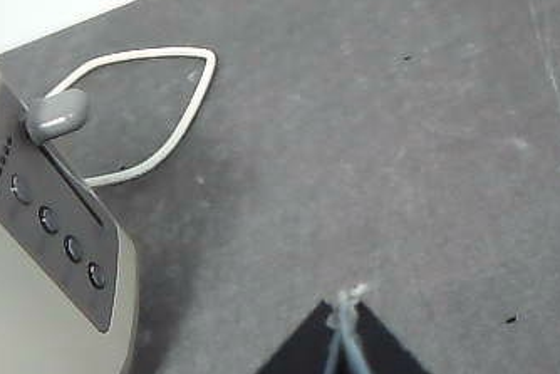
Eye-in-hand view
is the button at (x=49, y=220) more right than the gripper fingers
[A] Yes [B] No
B
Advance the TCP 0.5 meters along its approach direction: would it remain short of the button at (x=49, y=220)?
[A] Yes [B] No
B
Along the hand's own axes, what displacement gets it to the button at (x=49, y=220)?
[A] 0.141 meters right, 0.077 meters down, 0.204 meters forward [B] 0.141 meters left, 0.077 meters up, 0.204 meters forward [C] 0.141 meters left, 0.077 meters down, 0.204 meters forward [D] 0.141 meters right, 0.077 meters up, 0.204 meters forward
C
